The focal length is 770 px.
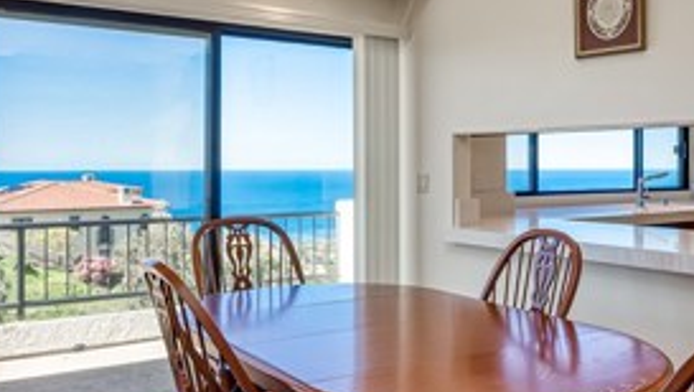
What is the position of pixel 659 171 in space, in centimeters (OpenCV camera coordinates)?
(255, -20, 595)

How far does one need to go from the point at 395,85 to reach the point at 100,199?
5.55 ft

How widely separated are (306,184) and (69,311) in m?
1.35

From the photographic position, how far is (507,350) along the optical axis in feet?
6.83

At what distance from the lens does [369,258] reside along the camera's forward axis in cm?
451

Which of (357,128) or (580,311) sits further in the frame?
(357,128)

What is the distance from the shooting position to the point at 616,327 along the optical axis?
314cm

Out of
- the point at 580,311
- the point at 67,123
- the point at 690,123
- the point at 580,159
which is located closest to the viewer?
the point at 690,123

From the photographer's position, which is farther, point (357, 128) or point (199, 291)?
point (357, 128)

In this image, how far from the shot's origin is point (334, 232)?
468cm

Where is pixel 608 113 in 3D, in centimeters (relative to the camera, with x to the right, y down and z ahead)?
(113, -36, 318)

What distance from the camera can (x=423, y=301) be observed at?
2859 millimetres

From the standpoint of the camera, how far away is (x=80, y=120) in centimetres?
398

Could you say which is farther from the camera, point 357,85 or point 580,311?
point 357,85

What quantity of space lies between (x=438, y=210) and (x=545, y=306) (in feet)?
5.19

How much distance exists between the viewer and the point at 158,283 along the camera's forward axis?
2245 millimetres

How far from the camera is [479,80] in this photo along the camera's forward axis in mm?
3996

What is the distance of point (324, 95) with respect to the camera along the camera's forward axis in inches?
181

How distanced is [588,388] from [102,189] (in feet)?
9.78

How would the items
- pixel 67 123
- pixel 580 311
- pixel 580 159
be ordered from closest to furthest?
pixel 580 311 → pixel 67 123 → pixel 580 159

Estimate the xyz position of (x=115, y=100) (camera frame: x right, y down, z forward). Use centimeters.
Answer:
(-109, -47, 405)

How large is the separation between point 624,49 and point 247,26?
6.77ft

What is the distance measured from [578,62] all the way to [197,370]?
85.5 inches
